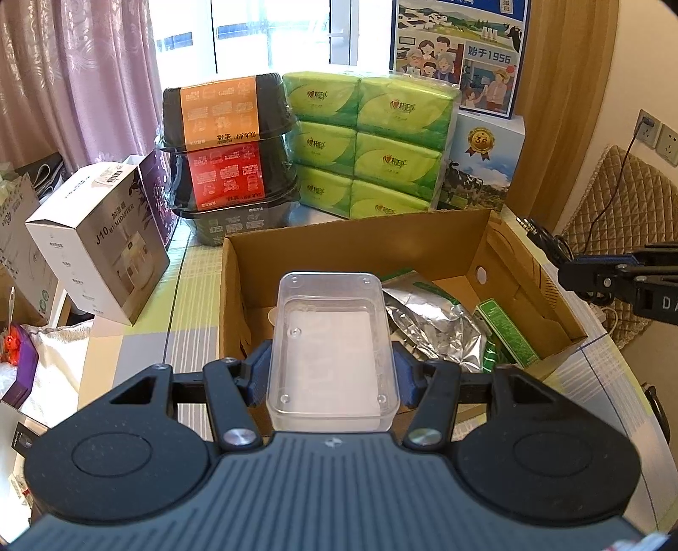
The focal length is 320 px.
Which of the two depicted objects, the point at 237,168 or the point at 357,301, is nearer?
the point at 357,301

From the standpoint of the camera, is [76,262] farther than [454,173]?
No

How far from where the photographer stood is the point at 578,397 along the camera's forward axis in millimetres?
309

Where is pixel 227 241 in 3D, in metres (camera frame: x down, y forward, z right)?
(-0.027, 0.315, -0.119)

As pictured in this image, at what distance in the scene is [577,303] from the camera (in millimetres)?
426

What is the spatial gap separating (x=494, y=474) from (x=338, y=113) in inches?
18.63

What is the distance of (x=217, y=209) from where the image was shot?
16.93 inches

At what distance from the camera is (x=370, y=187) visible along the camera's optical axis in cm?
48.4

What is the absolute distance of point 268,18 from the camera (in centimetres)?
102.6

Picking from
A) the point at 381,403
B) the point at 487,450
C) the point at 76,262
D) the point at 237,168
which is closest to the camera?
the point at 487,450

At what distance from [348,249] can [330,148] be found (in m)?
0.199

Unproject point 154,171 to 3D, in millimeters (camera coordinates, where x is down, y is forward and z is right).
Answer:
(-137, 378, -268)

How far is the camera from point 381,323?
13.9cm

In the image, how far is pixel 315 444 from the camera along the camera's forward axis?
0.057m

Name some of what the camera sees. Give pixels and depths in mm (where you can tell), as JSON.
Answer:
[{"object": "carton", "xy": [356, 242], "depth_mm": 360}, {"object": "clear tub", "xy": [331, 343]}]

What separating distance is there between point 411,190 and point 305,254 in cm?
20.4

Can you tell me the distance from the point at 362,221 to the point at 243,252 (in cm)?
13.5

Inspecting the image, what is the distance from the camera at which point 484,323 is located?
34.3cm
